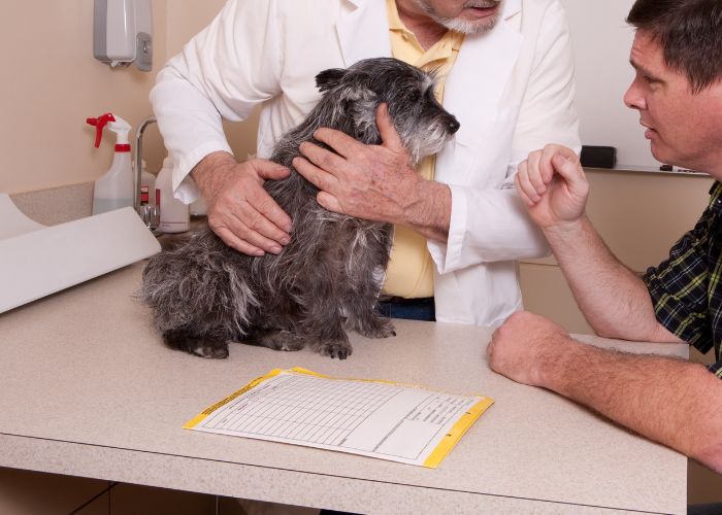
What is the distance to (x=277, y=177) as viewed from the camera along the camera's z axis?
5.35 feet

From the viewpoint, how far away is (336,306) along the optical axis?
1.63m

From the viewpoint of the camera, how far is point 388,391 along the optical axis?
130cm

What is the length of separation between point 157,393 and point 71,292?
0.69 metres

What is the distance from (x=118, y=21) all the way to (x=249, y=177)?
108cm

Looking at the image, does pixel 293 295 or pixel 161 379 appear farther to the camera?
pixel 293 295

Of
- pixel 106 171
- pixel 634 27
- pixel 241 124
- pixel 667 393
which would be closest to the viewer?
pixel 667 393

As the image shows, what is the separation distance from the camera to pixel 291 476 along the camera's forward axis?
1.04m

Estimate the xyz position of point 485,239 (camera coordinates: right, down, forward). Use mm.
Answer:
(265, -39, 1717)

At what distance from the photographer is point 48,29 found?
7.24 ft

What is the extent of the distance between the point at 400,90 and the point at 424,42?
29 cm

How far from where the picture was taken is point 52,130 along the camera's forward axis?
2.25 m

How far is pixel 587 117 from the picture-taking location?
2.94 metres

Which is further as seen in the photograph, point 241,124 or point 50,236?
point 241,124

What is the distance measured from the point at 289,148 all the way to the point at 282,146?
31 mm

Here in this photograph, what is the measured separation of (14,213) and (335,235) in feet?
2.96

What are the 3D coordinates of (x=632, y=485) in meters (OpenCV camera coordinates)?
(0.35, 0.30, 1.04)

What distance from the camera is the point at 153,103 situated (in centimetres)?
199

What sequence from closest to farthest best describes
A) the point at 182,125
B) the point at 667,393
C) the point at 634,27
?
the point at 667,393, the point at 634,27, the point at 182,125

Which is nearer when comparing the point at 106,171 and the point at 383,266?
the point at 383,266

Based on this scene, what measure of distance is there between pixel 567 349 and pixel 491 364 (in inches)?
6.0

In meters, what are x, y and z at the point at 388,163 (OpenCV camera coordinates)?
(0.06, -0.19, 1.63)

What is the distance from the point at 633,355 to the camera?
1.30 metres
